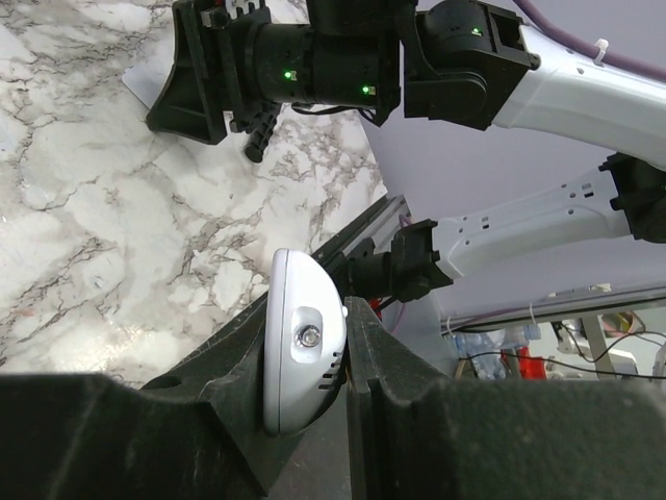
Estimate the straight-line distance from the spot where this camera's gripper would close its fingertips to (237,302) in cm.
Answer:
27.3

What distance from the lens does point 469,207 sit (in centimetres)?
79.3

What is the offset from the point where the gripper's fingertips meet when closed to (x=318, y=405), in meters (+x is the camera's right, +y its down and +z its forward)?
(0.002, 0.018, -0.050)

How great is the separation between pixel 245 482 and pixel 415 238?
45.8cm

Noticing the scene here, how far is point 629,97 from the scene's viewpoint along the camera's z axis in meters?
0.281

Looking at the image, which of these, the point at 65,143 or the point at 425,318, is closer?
the point at 65,143

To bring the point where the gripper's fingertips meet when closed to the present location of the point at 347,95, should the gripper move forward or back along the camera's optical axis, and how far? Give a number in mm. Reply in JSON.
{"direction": "forward", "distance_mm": 144}

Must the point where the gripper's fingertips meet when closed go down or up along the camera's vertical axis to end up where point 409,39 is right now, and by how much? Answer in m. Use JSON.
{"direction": "up", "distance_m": 0.156}

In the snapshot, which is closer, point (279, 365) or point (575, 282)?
point (279, 365)

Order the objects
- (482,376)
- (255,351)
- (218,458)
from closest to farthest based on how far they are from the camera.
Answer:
(218,458), (255,351), (482,376)

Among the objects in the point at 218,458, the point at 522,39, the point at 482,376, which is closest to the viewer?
the point at 218,458

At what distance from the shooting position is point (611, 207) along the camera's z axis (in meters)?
0.381

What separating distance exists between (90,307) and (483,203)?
68.4 cm

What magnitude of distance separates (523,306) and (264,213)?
57.6 cm

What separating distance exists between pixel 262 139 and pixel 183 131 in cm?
14.0

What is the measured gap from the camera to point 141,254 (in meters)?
0.327

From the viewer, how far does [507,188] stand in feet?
2.446

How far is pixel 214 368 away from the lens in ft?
0.275

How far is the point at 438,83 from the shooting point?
26.2cm

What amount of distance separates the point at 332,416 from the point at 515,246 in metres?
0.287

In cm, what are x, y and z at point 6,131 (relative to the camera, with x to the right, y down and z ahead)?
(-21.7, -8.1, 26.5)

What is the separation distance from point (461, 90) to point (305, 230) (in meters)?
0.301

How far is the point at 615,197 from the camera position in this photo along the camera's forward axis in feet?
1.242

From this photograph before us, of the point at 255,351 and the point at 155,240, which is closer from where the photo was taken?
the point at 255,351

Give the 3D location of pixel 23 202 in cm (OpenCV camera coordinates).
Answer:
(-20.5, -3.4, 26.4)

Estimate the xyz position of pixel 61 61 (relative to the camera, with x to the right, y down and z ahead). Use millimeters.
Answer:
(-209, -147, 307)

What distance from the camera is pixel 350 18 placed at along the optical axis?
0.251 metres
